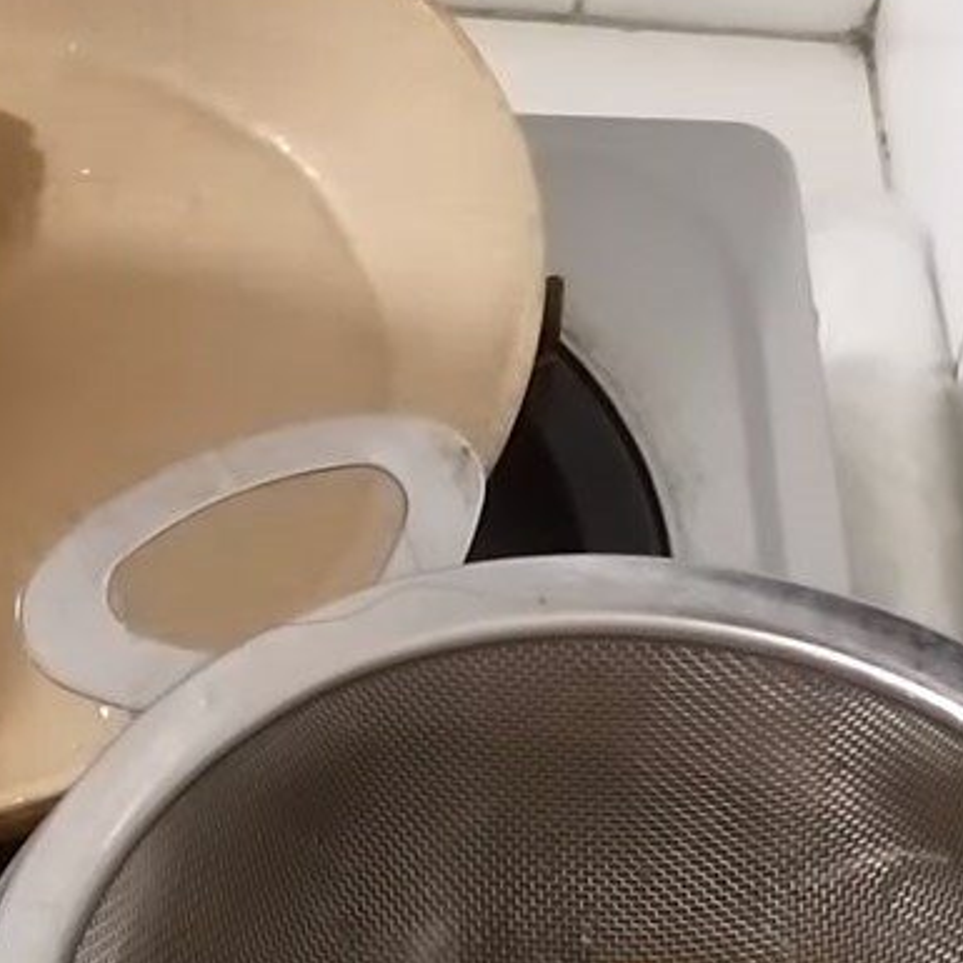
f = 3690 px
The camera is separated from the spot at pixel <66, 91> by 84 cm.
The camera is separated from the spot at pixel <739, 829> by 67 cm.
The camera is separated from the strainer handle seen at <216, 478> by 65 cm.
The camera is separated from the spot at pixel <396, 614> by 63 cm.
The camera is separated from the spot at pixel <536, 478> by 78 cm.
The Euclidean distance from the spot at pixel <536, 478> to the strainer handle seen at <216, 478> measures 15 cm.
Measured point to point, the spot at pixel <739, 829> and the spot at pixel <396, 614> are 9 cm apart.
